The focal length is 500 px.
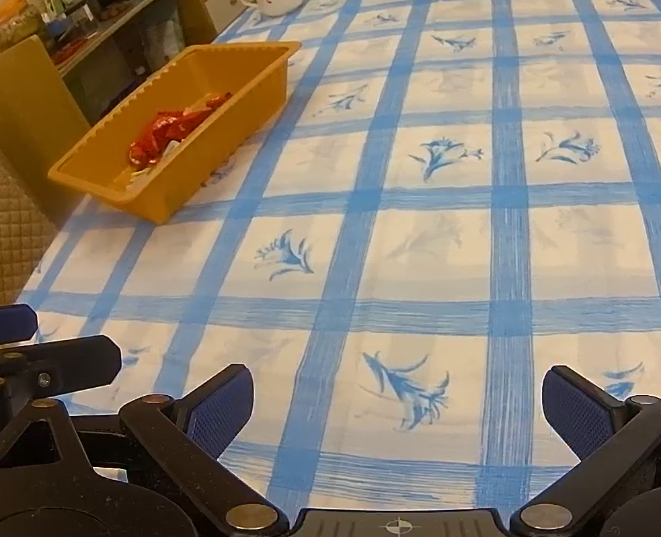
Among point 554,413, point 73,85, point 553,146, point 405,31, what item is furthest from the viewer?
point 73,85

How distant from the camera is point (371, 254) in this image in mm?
375

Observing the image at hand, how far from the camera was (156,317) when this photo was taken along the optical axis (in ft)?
1.328

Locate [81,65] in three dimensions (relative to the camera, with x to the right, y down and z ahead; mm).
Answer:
(-797, -612, 1338)

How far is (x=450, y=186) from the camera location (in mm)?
396

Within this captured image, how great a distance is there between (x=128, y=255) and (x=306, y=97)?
26.9cm

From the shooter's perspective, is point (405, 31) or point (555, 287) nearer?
point (555, 287)

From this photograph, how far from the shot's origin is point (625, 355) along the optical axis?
0.854ft

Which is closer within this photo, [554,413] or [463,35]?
[554,413]

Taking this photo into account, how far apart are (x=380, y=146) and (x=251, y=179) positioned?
0.129 m

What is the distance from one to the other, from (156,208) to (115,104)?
1111 mm

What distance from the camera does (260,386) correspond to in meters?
0.331

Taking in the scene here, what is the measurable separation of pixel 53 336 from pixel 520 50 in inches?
22.90

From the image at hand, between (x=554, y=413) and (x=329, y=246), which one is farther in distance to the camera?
(x=329, y=246)

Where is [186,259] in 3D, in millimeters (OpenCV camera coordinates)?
(-129, -7, 438)

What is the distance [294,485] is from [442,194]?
247mm

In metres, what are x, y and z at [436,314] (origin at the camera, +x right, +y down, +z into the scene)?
(0.069, 0.031, 0.324)

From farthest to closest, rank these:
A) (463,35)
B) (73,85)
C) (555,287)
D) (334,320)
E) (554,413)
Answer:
(73,85)
(463,35)
(334,320)
(555,287)
(554,413)

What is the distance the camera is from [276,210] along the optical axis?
443 mm

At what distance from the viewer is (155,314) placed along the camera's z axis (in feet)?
1.335

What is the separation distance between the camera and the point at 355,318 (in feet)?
1.125

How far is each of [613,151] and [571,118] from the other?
5.9 cm

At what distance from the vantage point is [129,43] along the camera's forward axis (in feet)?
4.826
